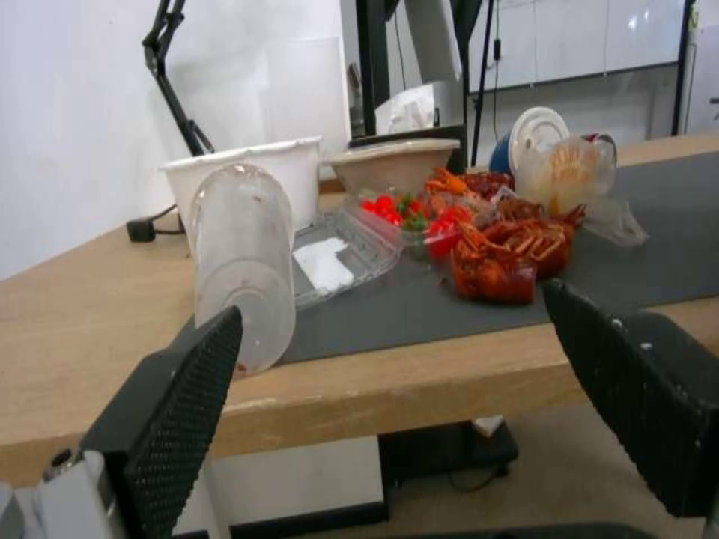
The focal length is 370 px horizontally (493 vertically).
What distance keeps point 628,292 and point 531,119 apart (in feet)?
1.015

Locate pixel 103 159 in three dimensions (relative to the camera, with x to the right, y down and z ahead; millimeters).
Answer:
(-574, -197, 793)

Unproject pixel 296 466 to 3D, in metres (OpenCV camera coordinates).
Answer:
(-0.181, 0.389, 1.002)

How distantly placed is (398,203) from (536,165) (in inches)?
5.97

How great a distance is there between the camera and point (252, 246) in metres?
0.212

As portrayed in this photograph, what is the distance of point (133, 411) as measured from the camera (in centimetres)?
7.2

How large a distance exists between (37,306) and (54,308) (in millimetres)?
31

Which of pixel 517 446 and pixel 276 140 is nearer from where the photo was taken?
pixel 276 140

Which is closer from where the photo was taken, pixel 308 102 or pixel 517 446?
pixel 308 102

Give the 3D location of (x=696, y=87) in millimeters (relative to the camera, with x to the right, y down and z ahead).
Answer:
(2352, -1016, 2558)

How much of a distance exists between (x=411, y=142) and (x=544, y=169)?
0.175 m

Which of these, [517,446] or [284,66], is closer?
[284,66]

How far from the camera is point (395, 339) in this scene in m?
0.233

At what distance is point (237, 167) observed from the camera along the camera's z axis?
0.990 feet

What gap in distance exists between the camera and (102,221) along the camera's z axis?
2.703ft

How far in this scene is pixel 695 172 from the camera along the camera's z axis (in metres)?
0.494

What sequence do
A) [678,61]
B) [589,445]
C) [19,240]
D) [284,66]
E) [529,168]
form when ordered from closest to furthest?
[529,168] < [284,66] < [19,240] < [589,445] < [678,61]

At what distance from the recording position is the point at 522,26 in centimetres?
240.6

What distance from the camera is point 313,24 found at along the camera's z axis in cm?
74.5

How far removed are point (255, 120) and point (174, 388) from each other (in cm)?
77.9

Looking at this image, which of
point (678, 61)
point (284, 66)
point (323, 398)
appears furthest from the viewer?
point (678, 61)

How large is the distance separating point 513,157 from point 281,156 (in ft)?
1.012

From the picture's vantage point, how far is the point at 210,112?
0.778m
